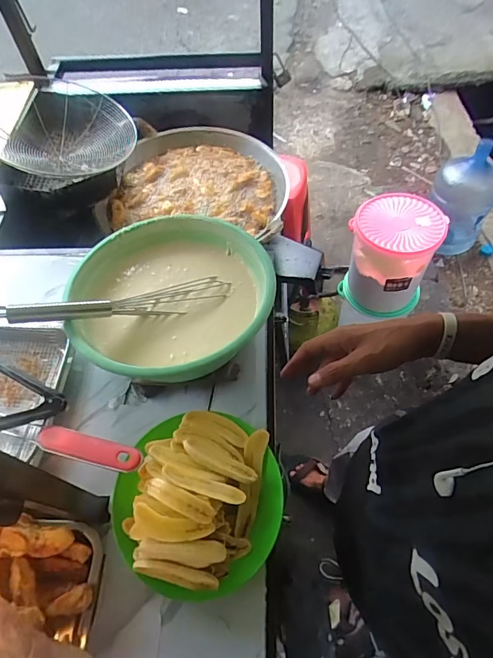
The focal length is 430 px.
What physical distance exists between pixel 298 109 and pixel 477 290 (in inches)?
56.16

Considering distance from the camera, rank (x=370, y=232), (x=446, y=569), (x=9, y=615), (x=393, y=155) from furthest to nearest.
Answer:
(x=393, y=155), (x=370, y=232), (x=9, y=615), (x=446, y=569)

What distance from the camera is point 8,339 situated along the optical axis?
27.15 inches

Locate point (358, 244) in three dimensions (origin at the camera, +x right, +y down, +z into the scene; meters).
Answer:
(0.343, -0.258, 1.299)

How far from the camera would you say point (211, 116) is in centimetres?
108.9

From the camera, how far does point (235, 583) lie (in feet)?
1.590

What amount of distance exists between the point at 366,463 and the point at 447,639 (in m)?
0.233

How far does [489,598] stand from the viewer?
0.853 feet

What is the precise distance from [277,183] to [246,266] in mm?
364

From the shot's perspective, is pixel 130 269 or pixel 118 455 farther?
pixel 130 269

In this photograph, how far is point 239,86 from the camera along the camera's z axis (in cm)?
101.3

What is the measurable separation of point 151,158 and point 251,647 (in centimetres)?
96.6

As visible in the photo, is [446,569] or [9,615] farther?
[9,615]

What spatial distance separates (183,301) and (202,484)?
10.61 inches

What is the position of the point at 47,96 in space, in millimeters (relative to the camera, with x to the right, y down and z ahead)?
(-441, -515, 945)

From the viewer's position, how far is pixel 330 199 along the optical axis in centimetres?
204.8

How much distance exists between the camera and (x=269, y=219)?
0.891 meters

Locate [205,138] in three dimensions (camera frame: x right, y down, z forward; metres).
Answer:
(-0.099, -0.464, 1.038)

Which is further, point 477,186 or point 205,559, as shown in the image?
point 477,186

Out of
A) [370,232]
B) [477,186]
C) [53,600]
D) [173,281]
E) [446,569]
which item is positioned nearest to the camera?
[446,569]

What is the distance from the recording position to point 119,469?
0.506 meters

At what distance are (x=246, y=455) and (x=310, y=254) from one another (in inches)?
24.36

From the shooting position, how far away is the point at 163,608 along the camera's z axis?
0.503 m
